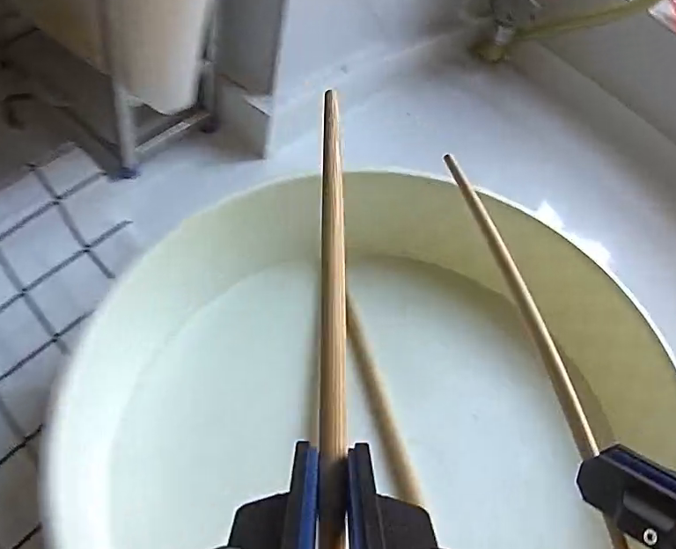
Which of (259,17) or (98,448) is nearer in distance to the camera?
(98,448)

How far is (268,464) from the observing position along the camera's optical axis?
22.6cm

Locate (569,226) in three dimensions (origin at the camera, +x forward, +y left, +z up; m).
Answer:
(0.397, -0.182, 0.040)

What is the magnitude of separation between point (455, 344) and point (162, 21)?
0.23 meters

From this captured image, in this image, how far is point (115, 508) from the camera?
7.82 inches

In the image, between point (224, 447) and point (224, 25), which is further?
point (224, 25)

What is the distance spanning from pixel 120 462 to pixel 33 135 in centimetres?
26.6

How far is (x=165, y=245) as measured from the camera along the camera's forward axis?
216 millimetres

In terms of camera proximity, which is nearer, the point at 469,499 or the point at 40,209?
the point at 469,499

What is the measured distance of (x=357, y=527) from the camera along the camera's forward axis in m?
0.09

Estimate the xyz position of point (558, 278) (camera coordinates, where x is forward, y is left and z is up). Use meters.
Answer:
(0.280, -0.121, -0.001)

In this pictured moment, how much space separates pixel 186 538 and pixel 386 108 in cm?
35.3

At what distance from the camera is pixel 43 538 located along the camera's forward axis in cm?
20.4

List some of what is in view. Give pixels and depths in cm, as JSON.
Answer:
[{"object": "wooden chopstick", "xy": [333, 297], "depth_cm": 14.5}, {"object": "metal rack", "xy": [68, 25], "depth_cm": 28.4}, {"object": "round cream basin", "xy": [120, 297], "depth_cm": 20.0}]

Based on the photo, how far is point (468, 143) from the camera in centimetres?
42.7

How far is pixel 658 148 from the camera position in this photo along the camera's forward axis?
0.46 metres

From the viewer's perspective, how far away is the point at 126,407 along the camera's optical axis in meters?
0.23

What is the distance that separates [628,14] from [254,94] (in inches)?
12.97
